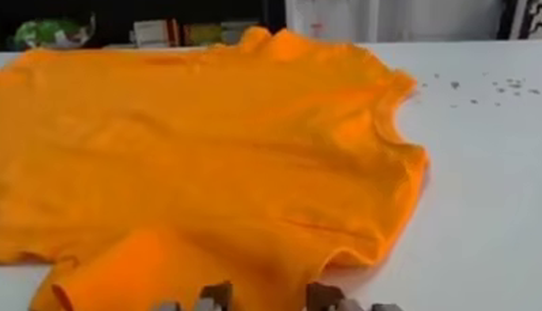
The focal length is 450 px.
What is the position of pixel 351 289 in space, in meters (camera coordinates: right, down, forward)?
(0.043, 0.072, 0.235)

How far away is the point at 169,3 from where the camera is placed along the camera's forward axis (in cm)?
191.5

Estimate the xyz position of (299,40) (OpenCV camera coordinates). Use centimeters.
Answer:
(3.7, -15.2, 60.6)

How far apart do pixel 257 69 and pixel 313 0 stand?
1.05m

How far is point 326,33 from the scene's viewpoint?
1.57m

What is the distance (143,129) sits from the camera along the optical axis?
418 millimetres

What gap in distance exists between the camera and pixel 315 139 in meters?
0.38

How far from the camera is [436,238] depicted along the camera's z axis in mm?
268

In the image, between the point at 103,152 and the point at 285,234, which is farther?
the point at 103,152

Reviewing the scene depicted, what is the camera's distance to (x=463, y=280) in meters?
0.24

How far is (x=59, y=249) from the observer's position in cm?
27.5

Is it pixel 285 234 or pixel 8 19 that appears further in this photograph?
pixel 8 19

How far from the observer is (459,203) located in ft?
0.97

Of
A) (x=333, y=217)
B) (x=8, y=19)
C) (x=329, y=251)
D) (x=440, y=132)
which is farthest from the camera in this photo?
(x=8, y=19)

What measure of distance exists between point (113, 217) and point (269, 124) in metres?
0.17

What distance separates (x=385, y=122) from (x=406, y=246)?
0.522 feet

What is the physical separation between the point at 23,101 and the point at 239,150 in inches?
11.95

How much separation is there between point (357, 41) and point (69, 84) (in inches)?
47.15

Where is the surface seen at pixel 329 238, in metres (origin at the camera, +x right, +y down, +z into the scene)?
(0.034, 0.049, 0.260)

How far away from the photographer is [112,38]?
203.3 centimetres

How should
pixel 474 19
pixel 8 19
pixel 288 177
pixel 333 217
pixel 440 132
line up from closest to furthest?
pixel 333 217
pixel 288 177
pixel 440 132
pixel 474 19
pixel 8 19

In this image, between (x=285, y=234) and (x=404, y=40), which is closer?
(x=285, y=234)

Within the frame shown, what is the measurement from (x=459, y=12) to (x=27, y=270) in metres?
1.89
